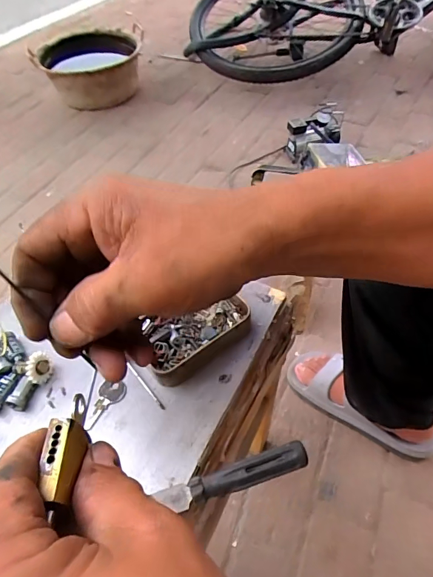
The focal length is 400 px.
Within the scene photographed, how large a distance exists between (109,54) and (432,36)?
130.6 centimetres

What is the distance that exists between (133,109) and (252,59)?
0.497 metres

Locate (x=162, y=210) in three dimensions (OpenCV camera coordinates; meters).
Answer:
(-0.024, -0.035, 0.181)

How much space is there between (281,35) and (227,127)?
1.444 feet

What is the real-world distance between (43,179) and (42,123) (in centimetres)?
32.5

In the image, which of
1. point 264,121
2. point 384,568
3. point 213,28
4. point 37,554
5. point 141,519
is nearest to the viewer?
point 37,554

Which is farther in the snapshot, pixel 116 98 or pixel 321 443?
pixel 116 98

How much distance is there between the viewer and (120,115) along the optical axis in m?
1.454

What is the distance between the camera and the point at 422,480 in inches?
26.28

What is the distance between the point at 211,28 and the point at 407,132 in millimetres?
835

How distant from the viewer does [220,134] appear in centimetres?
128.9

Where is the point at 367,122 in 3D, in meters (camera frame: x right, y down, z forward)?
(0.485, -0.533, 1.287)

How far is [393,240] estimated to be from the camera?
0.233 m

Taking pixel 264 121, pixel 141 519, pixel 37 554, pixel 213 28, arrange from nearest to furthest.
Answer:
pixel 37 554, pixel 141 519, pixel 264 121, pixel 213 28

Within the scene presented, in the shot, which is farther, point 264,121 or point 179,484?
point 264,121

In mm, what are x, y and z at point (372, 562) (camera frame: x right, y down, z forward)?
(233, 410, 601)

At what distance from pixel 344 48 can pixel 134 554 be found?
5.389 feet

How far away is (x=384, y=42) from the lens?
134.2cm

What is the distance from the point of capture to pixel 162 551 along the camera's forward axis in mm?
122

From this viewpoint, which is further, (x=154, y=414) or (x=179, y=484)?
(x=154, y=414)

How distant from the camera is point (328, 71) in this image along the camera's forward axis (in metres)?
1.416

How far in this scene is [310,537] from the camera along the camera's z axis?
0.589 m

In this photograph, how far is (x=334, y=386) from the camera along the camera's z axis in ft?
2.337
